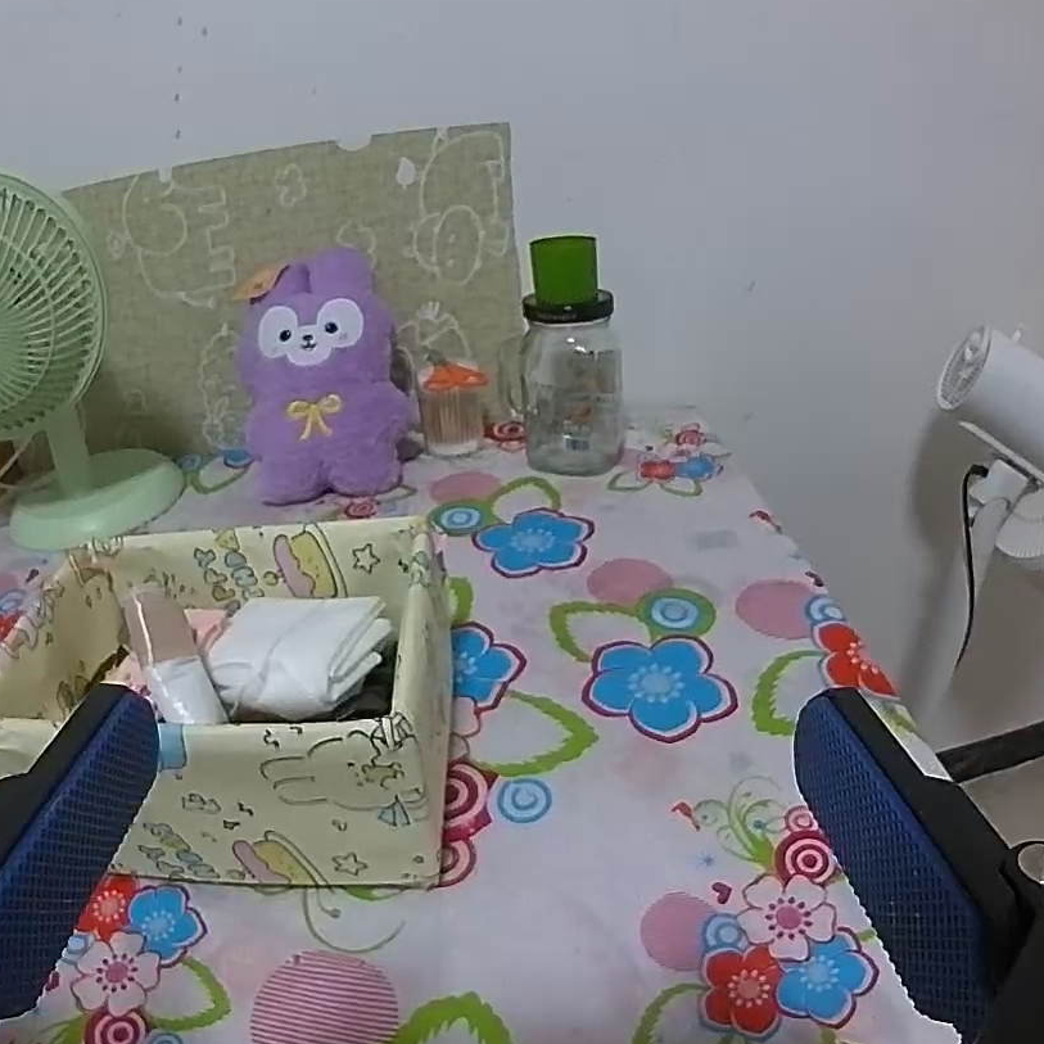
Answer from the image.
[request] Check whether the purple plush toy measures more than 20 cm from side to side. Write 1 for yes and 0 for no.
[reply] 0
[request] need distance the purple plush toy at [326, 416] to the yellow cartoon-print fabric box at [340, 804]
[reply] About 39.4 cm apart.
